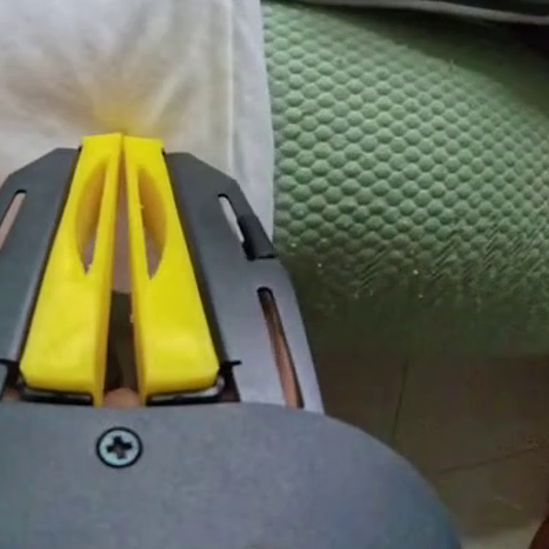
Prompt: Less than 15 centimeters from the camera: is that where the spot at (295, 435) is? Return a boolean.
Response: true

